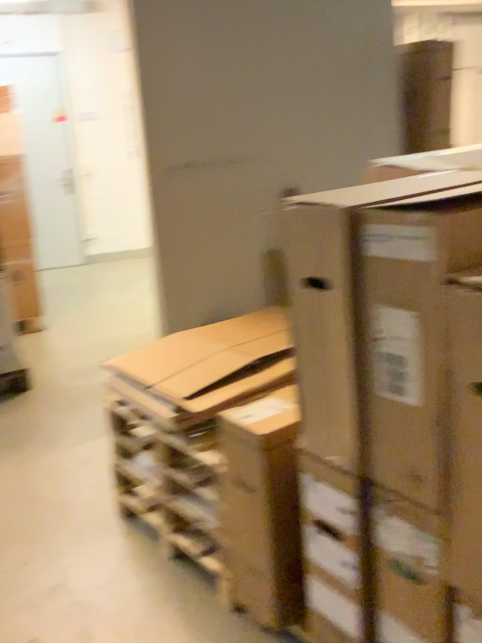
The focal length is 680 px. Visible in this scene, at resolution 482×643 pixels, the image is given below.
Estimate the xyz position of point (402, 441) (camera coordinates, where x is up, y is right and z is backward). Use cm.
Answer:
(-26, 35, -151)

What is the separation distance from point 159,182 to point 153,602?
1910 mm

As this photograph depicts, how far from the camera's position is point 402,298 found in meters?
1.41

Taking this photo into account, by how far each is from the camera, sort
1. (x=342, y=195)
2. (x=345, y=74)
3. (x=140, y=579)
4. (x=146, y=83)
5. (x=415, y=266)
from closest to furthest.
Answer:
(x=415, y=266), (x=342, y=195), (x=140, y=579), (x=146, y=83), (x=345, y=74)

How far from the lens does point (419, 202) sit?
4.53 ft

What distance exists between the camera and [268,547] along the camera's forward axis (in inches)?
79.0

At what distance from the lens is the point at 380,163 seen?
1.85 m

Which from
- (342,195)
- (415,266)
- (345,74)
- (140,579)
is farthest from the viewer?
(345,74)

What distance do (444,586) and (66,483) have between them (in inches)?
78.2

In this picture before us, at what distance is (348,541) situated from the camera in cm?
174

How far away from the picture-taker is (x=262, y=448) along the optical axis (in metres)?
1.89

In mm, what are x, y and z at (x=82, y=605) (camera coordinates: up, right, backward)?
(-949, -530, -2303)

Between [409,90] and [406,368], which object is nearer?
[406,368]

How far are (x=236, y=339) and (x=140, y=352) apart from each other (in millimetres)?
386

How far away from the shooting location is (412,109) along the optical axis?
3.56m

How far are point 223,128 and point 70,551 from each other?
6.76 ft

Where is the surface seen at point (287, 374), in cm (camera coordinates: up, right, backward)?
(-19, 17, -245)

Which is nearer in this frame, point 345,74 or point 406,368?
point 406,368

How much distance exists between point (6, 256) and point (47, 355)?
2.97 feet

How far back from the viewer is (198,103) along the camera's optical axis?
10.8 feet

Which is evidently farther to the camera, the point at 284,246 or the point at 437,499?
the point at 284,246

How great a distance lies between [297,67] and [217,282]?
115 centimetres

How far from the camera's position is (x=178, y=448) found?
2.54m
